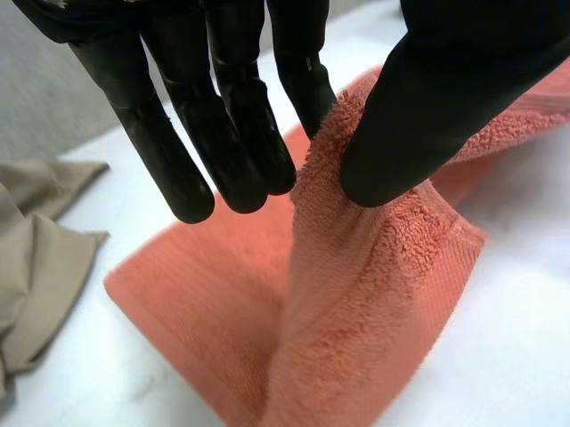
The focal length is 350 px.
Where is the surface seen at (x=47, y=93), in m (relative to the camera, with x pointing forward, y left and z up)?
(0.602, 0.414, 0.214)

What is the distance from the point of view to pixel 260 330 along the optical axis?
246 mm

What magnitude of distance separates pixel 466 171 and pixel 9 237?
0.413 metres

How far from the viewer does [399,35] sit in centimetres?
66.4

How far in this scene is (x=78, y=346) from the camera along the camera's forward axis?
0.273 meters

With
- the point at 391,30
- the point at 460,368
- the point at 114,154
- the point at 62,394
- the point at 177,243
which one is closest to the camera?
the point at 460,368

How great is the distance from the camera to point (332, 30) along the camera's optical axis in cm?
82.7

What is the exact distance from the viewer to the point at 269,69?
2.326 ft

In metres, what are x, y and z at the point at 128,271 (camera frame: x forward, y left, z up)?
(0.322, 0.146, -0.051)

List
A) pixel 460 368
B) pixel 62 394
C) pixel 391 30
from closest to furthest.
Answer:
1. pixel 460 368
2. pixel 62 394
3. pixel 391 30

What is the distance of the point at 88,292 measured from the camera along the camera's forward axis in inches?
12.43

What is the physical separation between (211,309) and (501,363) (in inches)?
7.61

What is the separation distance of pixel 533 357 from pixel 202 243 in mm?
260

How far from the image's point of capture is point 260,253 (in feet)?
0.994

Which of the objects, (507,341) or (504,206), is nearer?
(507,341)

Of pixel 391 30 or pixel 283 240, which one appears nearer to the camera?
pixel 283 240

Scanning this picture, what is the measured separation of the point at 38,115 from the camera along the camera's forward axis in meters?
0.605

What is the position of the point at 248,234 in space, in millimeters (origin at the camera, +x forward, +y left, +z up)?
(325, 35, -17)

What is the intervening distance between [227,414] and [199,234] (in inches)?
6.84

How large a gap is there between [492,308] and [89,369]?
0.917ft

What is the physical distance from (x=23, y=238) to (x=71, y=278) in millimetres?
58

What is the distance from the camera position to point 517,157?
30.7cm

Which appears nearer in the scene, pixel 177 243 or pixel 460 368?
pixel 460 368
